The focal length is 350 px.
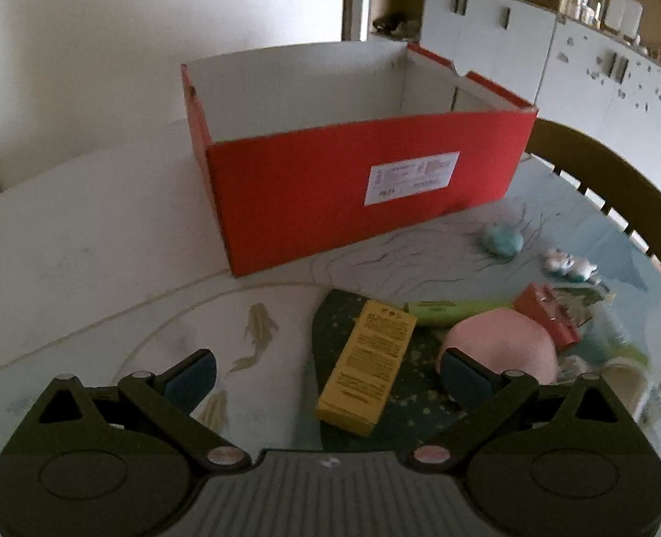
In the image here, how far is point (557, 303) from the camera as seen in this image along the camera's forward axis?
21.3cm

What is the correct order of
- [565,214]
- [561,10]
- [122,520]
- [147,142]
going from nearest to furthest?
[122,520] → [565,214] → [147,142] → [561,10]

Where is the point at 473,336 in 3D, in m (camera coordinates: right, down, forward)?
(0.081, 0.038, 0.185)

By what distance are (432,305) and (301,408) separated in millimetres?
105

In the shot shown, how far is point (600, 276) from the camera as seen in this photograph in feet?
0.878

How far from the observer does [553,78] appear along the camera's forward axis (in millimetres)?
1432

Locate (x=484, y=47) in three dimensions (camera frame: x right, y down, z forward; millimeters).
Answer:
(961, -1374, 1715)

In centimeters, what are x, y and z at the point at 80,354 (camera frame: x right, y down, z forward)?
(-17.9, 6.2, 19.9)

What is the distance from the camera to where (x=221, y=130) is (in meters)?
0.363

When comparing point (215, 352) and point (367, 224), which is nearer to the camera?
point (215, 352)

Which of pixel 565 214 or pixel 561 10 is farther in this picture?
pixel 561 10

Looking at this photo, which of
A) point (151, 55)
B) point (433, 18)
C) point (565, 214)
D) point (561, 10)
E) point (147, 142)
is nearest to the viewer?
point (565, 214)

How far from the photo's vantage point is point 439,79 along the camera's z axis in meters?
0.350

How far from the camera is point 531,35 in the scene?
4.594 ft

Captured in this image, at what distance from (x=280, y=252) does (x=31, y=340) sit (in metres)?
0.220

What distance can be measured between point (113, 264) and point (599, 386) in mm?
318

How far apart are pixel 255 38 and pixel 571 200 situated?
41.14 inches

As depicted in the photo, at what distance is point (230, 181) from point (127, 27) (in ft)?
3.210

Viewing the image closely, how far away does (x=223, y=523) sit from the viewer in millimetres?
42

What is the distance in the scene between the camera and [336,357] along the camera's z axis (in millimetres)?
214

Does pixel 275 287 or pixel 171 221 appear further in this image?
pixel 171 221

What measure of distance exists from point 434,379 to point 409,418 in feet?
0.100

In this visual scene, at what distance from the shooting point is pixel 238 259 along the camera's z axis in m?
0.237
